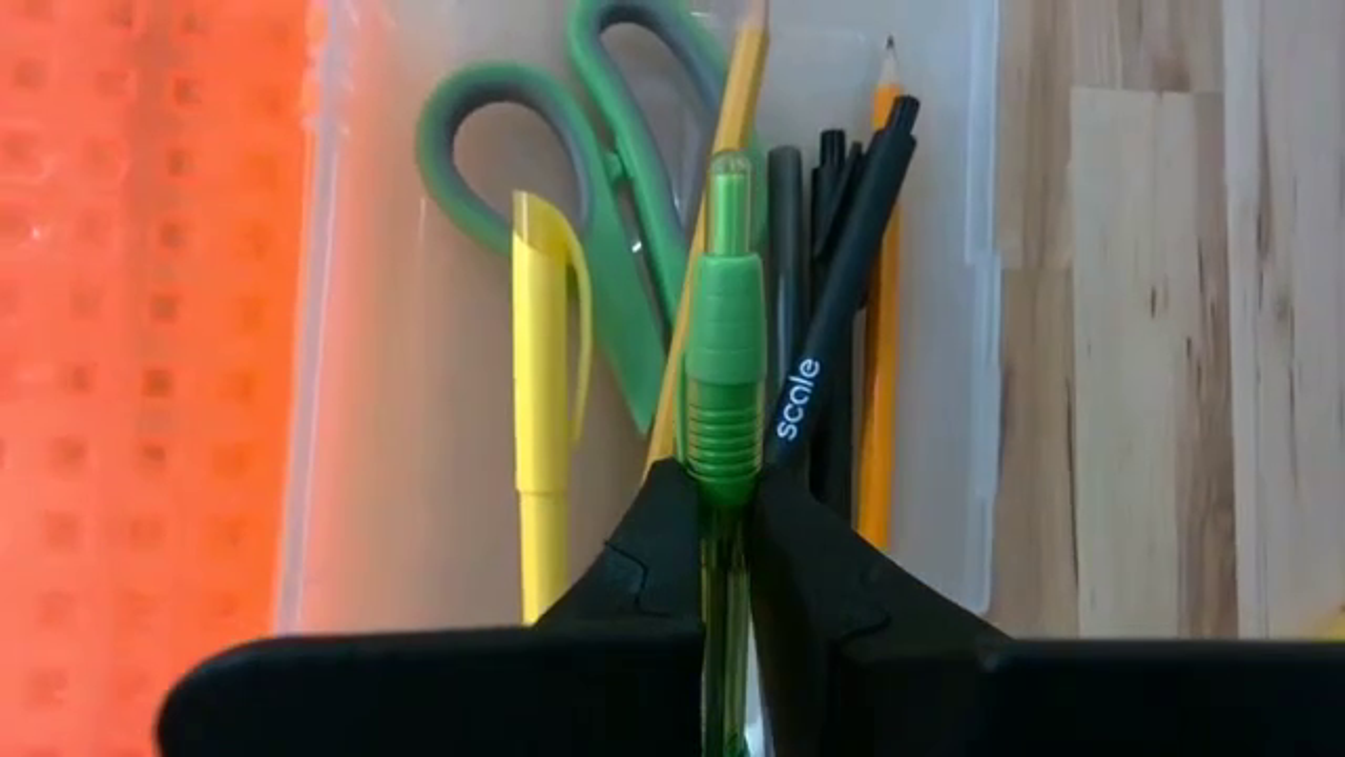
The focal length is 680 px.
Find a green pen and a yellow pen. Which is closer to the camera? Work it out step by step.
Green pen: at (726, 339), depth ≈ 9.2 cm
Yellow pen: at (549, 253), depth ≈ 14.1 cm
Compare the depths: 9.2 < 14.1
Answer: green pen
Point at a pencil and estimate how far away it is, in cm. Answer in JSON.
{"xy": [753, 55], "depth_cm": 14.4}
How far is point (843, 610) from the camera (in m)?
0.065
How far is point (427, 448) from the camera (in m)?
0.158
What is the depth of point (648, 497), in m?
0.093
